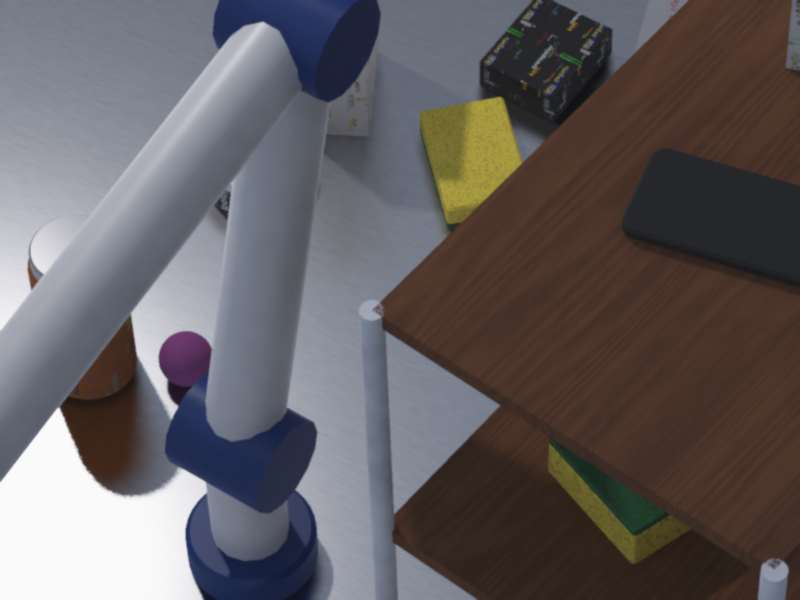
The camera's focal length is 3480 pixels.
1. What's the depth of the box near (545, 57) in this frame in m?
2.85
2. Which one is closer to the lens, the spot at (530, 565) or the sponge near (468, 153), in this image?
spot at (530, 565)
3. Say how far the box near (545, 57) is from the ball near (185, 358). Answer in m.
0.42
